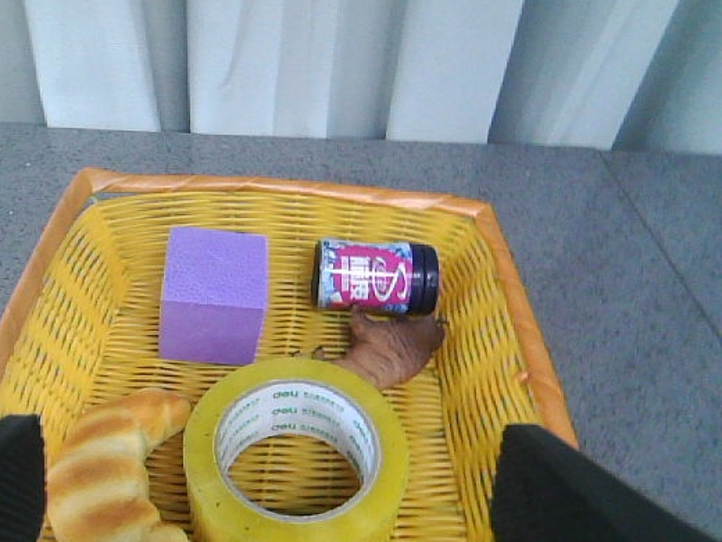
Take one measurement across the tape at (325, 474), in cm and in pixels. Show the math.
True size ≈ 10.5 cm
Edges: (189, 493), (407, 463)
Size in the image = √((407 - 189)² + (493 - 463)²) = 220 px
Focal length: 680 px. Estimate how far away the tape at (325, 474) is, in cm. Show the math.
Depth = focal length × true size / size in the image = 680 × 10.5 / 220 = 32.5 cm
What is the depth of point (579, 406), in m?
0.43
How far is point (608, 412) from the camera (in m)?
0.43
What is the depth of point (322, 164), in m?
0.61
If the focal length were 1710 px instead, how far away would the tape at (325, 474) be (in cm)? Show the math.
Depth = focal length × true size / size in the image = 1710 × 10.5 / 220 = 81.6 cm
